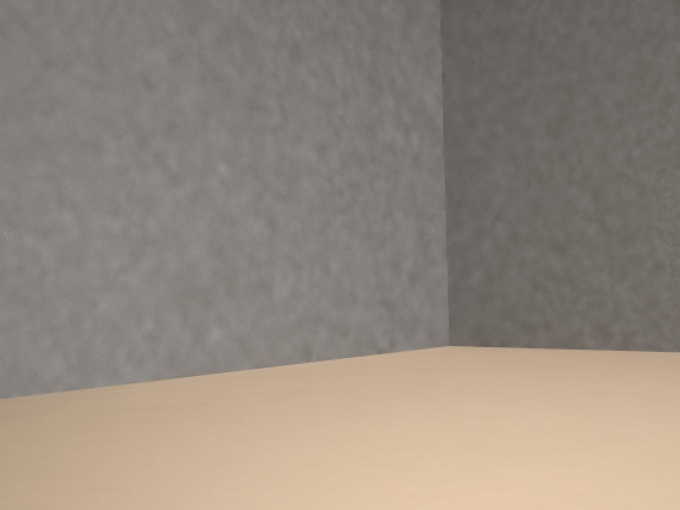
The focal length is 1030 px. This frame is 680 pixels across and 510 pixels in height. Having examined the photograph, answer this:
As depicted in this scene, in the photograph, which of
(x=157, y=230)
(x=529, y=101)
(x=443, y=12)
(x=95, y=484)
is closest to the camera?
(x=95, y=484)

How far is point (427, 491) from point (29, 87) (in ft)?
8.57

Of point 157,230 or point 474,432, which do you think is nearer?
point 474,432

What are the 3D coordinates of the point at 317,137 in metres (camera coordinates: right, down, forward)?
(-0.11, -0.58, 5.07)

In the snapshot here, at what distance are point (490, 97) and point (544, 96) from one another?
13.8 inches

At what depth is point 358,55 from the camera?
529 centimetres

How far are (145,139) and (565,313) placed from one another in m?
2.26

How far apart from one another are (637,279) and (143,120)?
2.42 meters

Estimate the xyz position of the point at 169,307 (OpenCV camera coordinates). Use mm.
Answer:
(-695, 202, 4437)

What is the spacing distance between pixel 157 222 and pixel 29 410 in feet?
3.51

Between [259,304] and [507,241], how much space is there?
57.0 inches

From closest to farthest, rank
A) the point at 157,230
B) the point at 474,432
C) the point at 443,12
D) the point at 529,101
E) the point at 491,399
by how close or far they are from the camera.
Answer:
the point at 474,432 → the point at 491,399 → the point at 157,230 → the point at 529,101 → the point at 443,12

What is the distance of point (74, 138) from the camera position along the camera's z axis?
412 centimetres

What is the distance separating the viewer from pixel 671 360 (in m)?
4.40

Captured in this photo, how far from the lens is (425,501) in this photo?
1925mm

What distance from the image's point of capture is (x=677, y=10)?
4758 millimetres

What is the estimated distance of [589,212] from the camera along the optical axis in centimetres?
512

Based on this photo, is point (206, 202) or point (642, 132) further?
point (642, 132)

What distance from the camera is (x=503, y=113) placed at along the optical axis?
548 cm

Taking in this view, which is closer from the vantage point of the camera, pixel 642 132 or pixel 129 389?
pixel 129 389

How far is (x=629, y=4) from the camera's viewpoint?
16.2ft

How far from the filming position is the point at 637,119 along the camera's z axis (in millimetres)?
4921

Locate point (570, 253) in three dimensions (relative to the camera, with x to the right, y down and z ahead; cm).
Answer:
(116, -1, 520)
